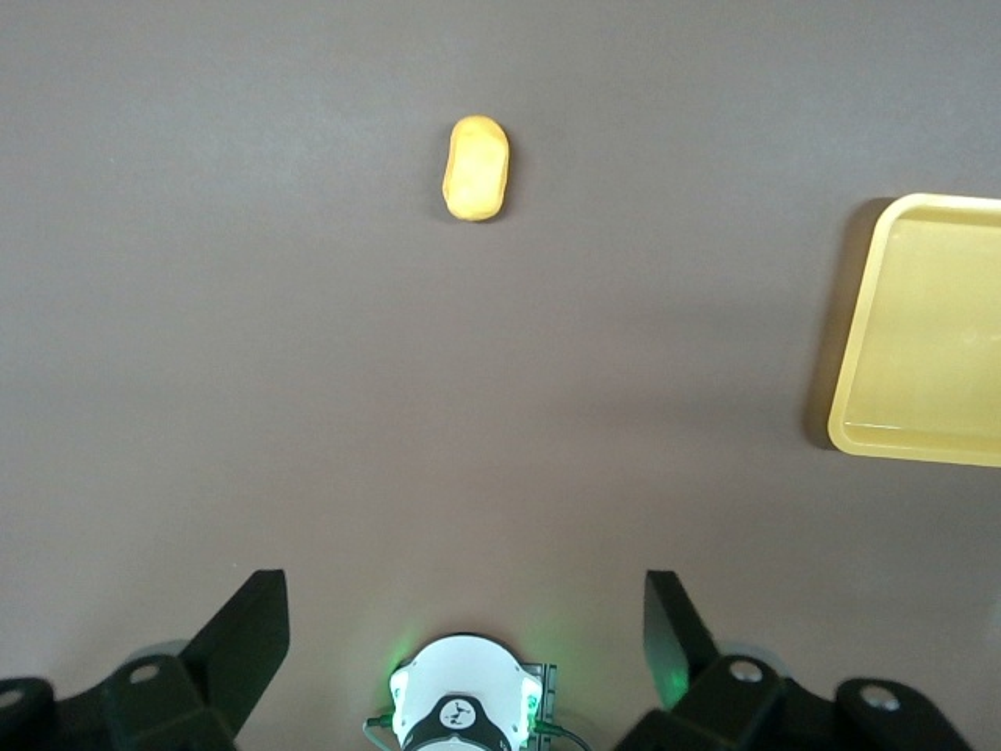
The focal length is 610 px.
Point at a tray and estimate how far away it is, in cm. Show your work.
Location: (918, 382)
Endpoints: (914, 194), (914, 459)
Apparent span = 459 - 194 = 265 px
Physical span: about 26.5 cm
Depth = focal length * physical span / apparent span = 610 * 26.5 / 265 = 61.0 cm
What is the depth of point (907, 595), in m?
0.681
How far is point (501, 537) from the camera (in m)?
0.692
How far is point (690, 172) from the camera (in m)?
0.580
